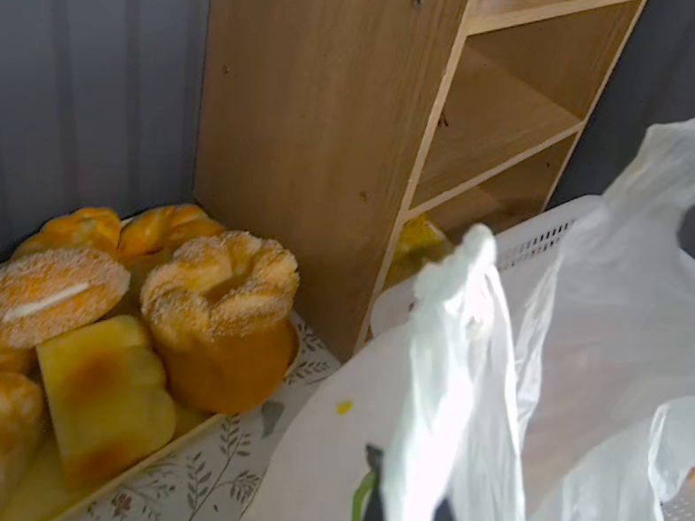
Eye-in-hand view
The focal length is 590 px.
What is the distance between the camera and the spot at pixel (433, 79)? Give it in m. 0.37 m
How far away does the spot at pixel (527, 86) sit from the point where this was shot? Give it in m. 0.65 m
Which is the more faraway one, the spot at pixel (70, 227) or the spot at pixel (312, 73)? The spot at pixel (70, 227)
Report the depth value at the spot at pixel (275, 241). Give it in m. 0.52 m
Depth to the spot at pixel (395, 117), please. Give it in m. 0.41 m
